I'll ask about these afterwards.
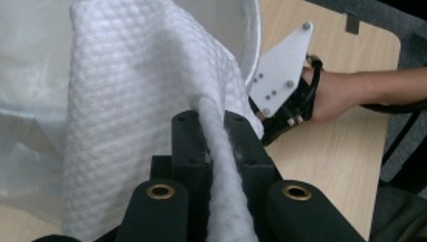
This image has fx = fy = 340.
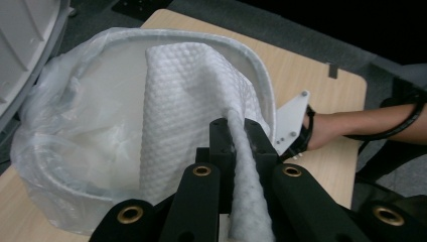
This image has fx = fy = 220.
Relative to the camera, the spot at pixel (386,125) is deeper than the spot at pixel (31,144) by 0.20 m.
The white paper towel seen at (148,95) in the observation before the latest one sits 0.15 m from the camera.
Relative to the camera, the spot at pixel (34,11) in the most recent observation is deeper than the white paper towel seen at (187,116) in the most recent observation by 0.03 m.
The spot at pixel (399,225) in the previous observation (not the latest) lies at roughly 0.54 m from the camera.
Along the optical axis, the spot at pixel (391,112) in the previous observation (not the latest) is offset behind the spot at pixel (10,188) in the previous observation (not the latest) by 0.22 m.
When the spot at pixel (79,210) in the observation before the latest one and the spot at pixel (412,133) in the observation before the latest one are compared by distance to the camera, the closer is the spot at pixel (79,210) in the observation before the latest one.
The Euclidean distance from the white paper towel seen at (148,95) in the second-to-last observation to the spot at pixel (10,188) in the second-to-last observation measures 0.15 m.
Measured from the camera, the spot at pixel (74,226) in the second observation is 0.20 m away.
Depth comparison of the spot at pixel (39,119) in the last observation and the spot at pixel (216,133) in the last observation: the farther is the spot at pixel (39,119) in the last observation.
